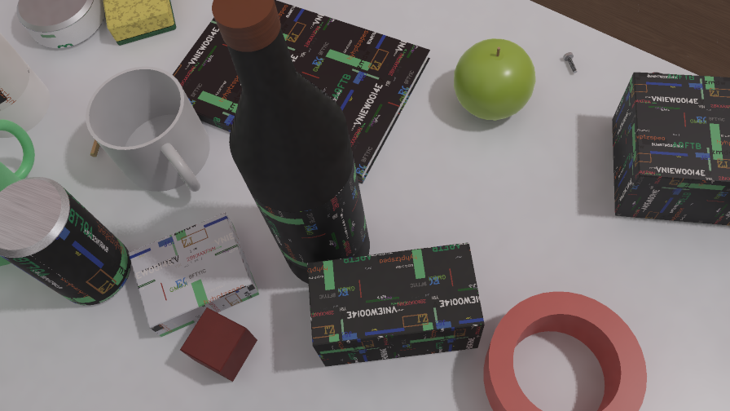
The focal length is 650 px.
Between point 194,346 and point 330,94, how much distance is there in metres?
0.272

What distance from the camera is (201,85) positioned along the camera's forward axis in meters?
0.655

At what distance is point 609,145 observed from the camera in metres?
0.602

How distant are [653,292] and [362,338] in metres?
0.251

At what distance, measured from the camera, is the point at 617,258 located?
55.4 centimetres

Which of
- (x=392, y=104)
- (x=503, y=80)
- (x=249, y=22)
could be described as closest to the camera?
(x=249, y=22)

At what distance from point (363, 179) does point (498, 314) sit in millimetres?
173

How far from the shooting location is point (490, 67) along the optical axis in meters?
0.570

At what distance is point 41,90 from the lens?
2.179 feet

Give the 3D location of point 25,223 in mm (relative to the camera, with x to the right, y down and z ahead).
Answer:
(-247, 13, 475)

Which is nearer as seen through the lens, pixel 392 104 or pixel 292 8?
pixel 392 104

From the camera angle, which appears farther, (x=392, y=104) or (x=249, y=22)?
(x=392, y=104)

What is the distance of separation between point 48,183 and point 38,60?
0.283 meters

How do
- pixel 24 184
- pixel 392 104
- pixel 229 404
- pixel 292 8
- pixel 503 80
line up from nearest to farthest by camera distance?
pixel 24 184, pixel 229 404, pixel 503 80, pixel 392 104, pixel 292 8

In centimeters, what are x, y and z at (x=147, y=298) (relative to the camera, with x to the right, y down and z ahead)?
(-18.1, 7.8, 54.2)

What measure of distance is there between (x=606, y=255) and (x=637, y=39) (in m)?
1.208

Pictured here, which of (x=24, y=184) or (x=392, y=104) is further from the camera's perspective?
(x=392, y=104)

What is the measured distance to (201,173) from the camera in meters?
0.626

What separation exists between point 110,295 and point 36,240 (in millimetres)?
114

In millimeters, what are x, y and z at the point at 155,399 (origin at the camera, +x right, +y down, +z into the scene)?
(-172, 159, 533)

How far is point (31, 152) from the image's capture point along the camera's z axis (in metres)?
0.609

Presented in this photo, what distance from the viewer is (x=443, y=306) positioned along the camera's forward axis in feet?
1.561

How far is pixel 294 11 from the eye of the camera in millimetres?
688
